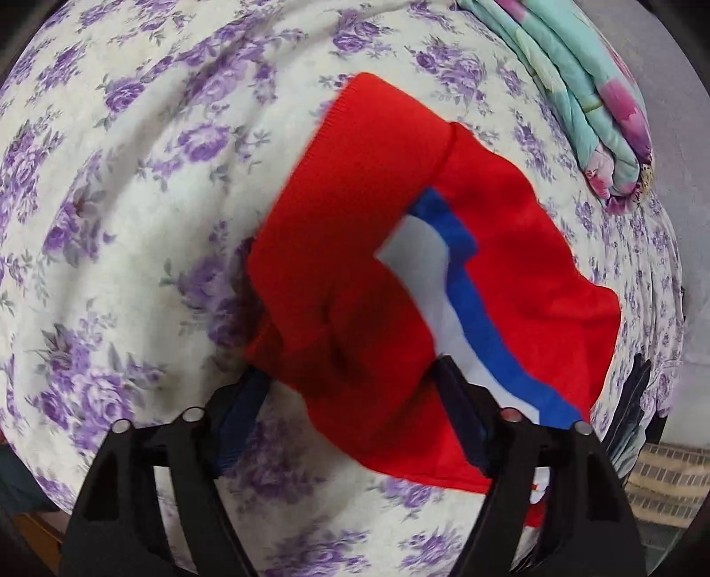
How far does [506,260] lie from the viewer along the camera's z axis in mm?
126

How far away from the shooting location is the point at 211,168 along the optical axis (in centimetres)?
8.9

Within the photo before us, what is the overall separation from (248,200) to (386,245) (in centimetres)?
5.8

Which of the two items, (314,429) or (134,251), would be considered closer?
(134,251)

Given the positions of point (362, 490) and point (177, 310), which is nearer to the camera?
point (177, 310)

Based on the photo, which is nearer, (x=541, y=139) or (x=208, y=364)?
(x=208, y=364)

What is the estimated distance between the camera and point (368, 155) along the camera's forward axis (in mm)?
93

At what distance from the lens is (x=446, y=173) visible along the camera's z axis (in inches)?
4.03

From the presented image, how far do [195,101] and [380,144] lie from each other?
0.082 meters

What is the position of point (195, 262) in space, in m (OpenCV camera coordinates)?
(-0.060, -0.011, 0.091)

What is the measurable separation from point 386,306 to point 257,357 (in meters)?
0.054

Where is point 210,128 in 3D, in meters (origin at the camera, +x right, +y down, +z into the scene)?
(-0.058, -0.067, 0.086)

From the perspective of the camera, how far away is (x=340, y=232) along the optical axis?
98 millimetres

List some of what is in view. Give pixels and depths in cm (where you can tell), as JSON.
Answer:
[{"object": "purple-flowered sheet", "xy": [133, 178], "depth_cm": 7.7}, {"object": "brick-patterned floor", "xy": [666, 480]}]

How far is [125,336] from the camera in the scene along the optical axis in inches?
3.12

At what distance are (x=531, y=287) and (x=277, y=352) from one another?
5.54 inches

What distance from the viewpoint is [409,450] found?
114 mm

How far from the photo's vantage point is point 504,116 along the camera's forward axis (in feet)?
0.499
